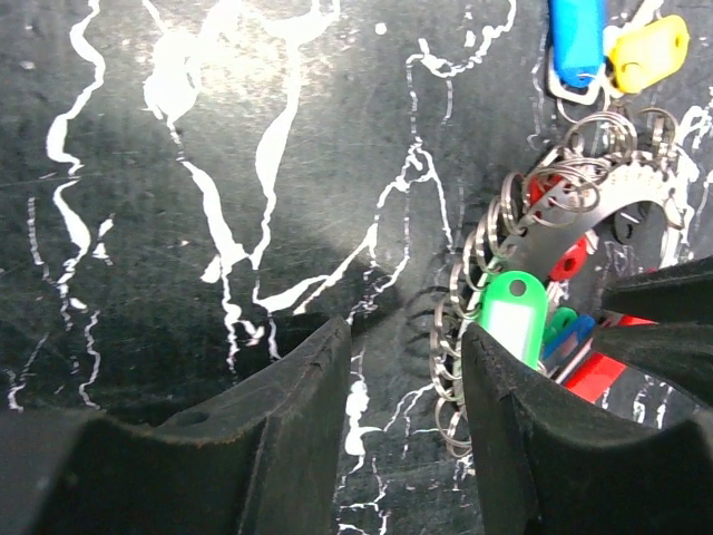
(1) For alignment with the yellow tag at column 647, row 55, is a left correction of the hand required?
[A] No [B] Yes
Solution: A
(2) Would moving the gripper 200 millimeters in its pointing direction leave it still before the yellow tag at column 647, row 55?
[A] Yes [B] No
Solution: B
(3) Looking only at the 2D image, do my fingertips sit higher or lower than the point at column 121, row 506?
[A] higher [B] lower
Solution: A
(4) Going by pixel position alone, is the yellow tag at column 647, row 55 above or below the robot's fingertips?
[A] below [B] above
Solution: B
